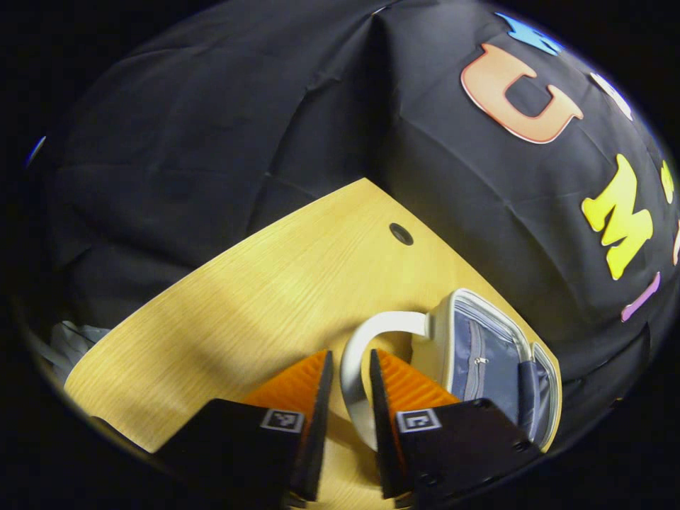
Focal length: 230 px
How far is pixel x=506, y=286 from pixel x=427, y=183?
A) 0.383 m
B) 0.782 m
A)

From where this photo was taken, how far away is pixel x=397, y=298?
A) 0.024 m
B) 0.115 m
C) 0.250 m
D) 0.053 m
C)

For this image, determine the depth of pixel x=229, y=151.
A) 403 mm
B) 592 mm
A)

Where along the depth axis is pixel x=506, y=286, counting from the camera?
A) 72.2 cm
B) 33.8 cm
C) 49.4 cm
C)

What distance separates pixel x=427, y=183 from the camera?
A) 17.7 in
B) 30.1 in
A)

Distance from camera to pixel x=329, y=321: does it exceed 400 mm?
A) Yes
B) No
B)

